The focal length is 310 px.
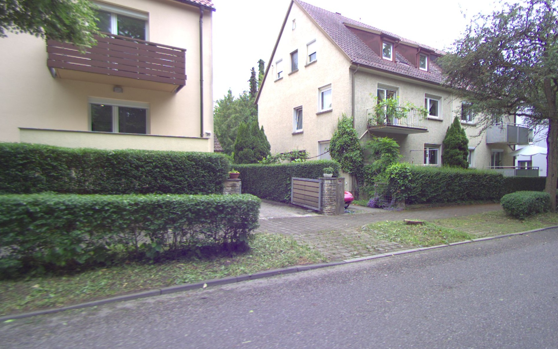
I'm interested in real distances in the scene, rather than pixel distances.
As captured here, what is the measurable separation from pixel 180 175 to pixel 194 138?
1.64 metres

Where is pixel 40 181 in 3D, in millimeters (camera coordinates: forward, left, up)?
(6503, 4999, -141)

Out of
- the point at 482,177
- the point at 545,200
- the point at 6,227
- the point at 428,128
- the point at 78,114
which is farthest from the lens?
the point at 428,128

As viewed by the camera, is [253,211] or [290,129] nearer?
[253,211]

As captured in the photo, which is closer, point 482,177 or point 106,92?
point 106,92

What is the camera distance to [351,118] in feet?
49.6

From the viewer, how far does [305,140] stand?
18.1 m

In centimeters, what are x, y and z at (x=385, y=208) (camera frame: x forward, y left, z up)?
(1226, -432, -133)

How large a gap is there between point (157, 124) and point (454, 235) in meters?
9.47

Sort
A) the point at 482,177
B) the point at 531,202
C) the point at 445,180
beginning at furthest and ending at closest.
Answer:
the point at 482,177 → the point at 445,180 → the point at 531,202

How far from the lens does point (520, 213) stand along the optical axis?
10625 millimetres

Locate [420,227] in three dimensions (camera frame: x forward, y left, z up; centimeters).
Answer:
(738, -345, -124)

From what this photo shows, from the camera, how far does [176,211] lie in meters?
4.53

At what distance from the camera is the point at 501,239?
7.28 meters

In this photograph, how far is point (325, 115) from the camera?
16.4 meters

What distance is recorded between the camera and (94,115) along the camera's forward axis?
12.9 meters

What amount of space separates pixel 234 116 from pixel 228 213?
997 inches

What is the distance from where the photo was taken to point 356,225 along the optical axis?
8.07 m

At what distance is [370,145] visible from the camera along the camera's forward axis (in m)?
14.7

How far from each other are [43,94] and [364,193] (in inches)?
501

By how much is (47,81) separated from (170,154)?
457cm

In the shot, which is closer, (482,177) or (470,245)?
(470,245)

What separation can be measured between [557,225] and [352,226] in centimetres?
684
